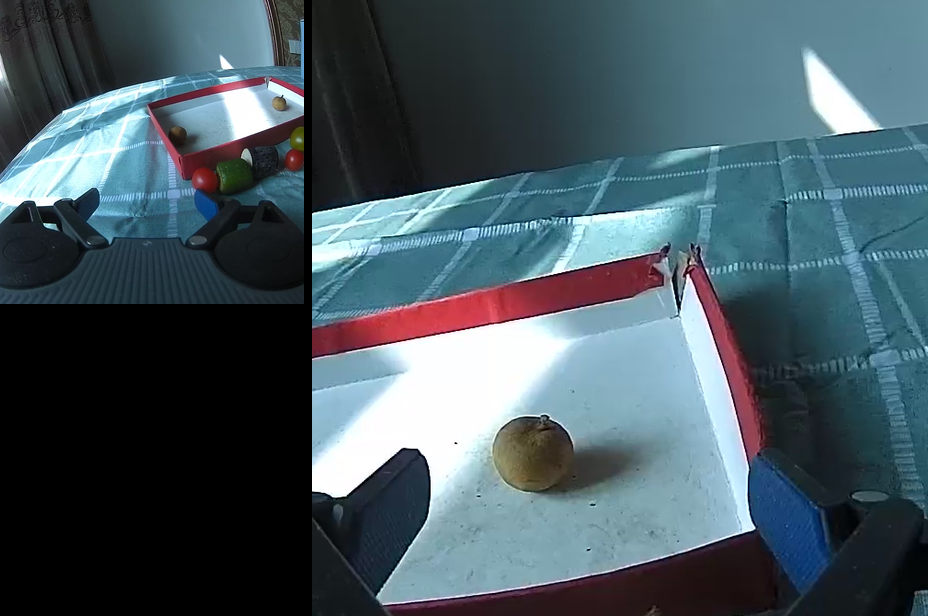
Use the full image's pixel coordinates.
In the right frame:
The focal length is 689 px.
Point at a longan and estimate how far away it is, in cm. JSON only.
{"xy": [532, 452], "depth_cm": 24.3}
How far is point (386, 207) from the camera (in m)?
0.693
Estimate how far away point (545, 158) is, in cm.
131.1
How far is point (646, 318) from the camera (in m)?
0.346
